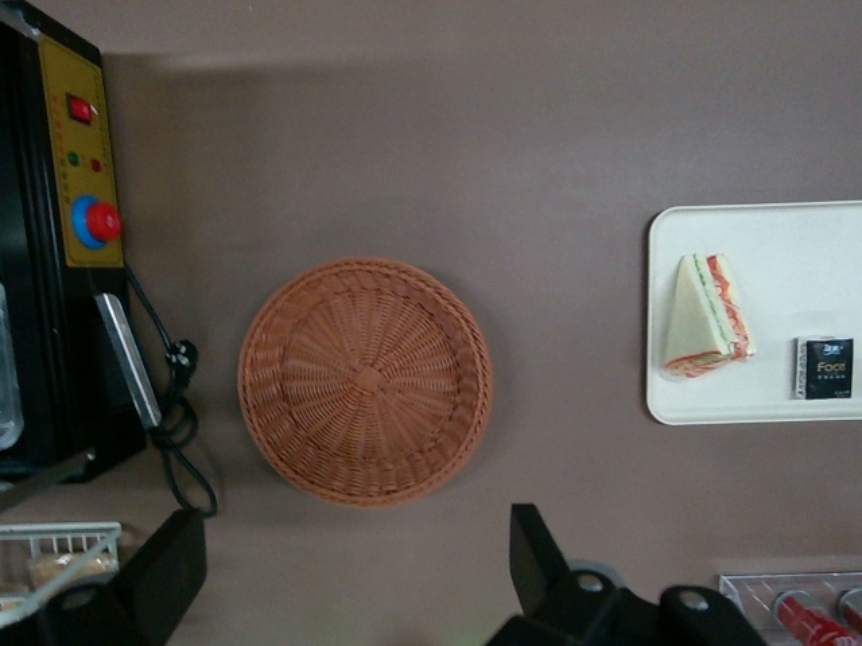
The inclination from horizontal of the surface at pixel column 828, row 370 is 6°.
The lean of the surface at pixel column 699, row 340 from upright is 17°.
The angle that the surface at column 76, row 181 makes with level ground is 88°.
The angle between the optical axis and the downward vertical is 7°.
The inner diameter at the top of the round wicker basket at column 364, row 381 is 10.9 inches.
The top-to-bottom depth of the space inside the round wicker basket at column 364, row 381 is 1.8 inches.
